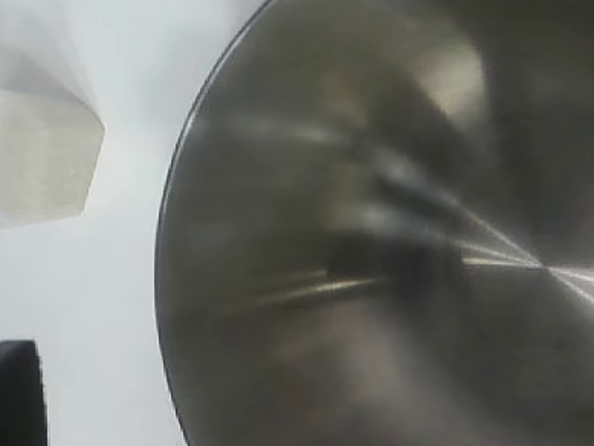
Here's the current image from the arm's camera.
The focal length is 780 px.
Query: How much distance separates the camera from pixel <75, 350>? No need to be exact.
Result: roughly 36 cm
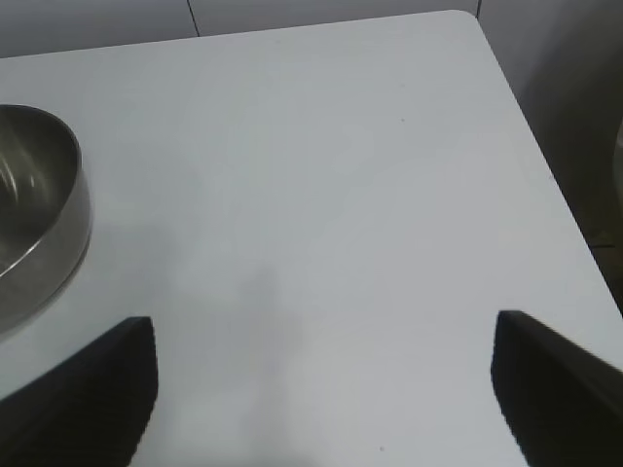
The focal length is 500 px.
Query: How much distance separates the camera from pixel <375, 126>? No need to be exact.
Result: roughly 52 cm
